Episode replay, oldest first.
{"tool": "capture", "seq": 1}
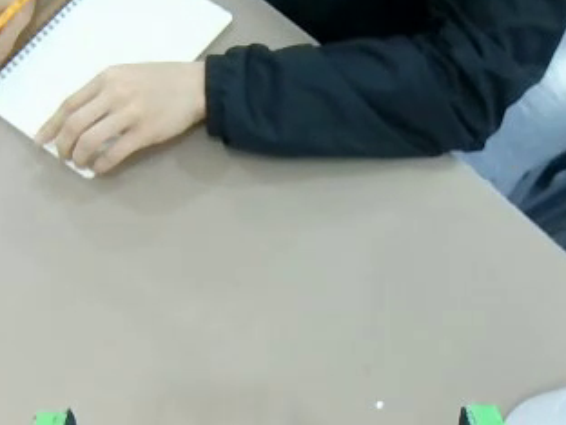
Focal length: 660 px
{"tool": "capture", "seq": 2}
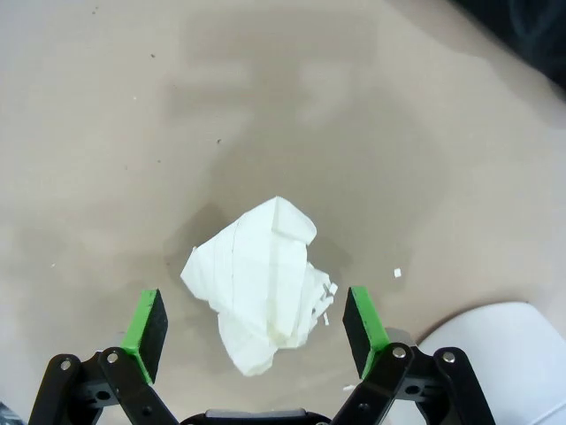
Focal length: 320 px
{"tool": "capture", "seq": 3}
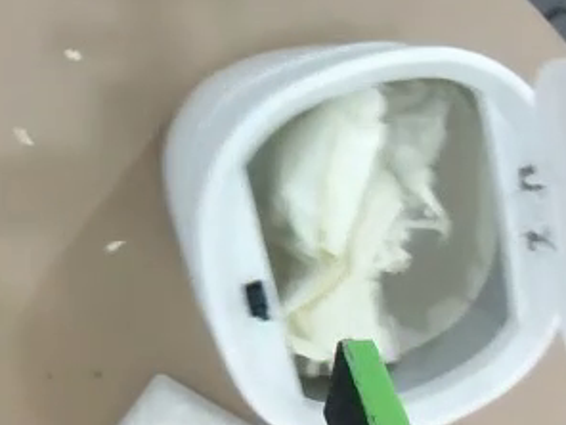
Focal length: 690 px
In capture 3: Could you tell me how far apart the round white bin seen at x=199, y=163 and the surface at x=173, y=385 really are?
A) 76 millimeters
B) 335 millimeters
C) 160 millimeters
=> C)
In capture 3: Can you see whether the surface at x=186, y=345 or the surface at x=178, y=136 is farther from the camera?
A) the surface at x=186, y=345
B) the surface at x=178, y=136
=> A)
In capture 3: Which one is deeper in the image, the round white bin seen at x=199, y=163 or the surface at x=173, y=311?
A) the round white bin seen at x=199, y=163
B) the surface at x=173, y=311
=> B)
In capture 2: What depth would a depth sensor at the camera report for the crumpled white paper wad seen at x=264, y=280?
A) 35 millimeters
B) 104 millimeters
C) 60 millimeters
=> B)
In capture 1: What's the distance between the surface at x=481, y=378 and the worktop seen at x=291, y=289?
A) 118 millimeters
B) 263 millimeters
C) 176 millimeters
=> C)
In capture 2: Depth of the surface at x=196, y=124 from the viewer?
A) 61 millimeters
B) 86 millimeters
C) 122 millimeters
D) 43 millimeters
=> C)
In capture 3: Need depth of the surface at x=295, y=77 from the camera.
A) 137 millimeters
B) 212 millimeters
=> B)
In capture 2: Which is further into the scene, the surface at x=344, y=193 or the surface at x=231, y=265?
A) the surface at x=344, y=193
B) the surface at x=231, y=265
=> A)
